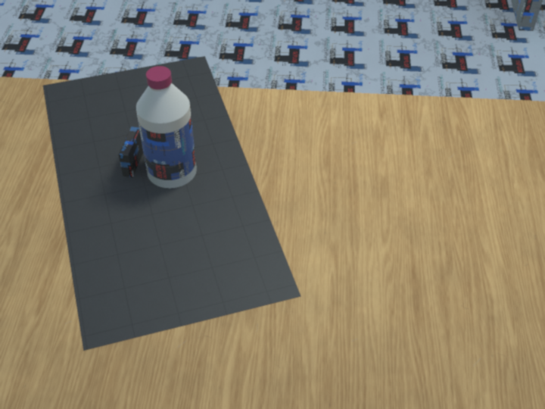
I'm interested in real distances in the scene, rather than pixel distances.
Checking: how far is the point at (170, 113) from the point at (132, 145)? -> 10.7 centimeters
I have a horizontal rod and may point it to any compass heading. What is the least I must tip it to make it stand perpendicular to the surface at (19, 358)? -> 90°
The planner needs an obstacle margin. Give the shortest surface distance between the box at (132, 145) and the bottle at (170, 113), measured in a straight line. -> 1.5 centimeters
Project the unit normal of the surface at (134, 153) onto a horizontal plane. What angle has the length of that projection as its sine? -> 89°
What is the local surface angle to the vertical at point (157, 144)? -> 0°
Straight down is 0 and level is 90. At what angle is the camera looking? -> 43°
